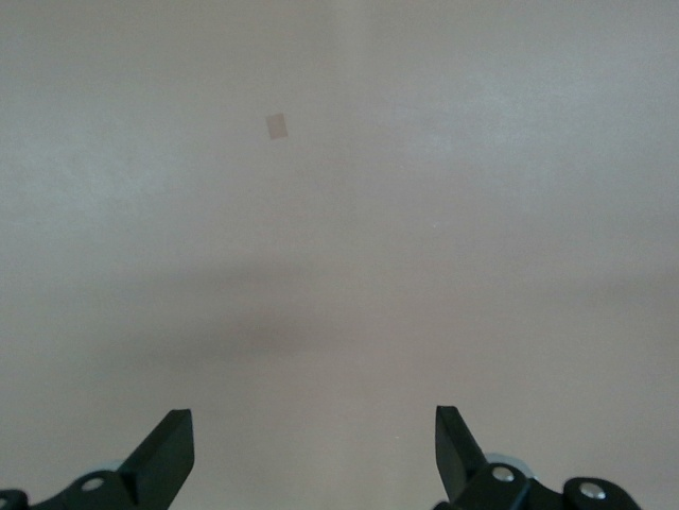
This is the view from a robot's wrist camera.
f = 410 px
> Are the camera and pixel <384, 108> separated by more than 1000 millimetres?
no
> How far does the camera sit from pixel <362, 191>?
~543 millimetres
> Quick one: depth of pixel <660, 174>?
~525 millimetres
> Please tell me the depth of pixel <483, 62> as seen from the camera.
~507 millimetres
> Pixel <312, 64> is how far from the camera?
~514 millimetres
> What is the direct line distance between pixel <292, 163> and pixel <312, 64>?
~125 millimetres
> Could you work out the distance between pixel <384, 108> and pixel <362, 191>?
~108 millimetres
